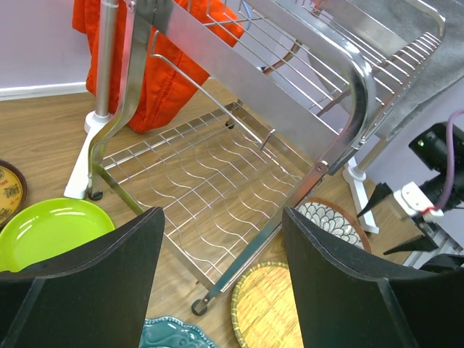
Prompt: If you faced the camera, which of your ears, left or right, would be farther from the lime green plate located at <54, 226>?
Response: Left

Prompt: If this photo were printed as a transparency, would the lime green plate located at <54, 226> appear on the right or left when viewed face-up?
Response: Left

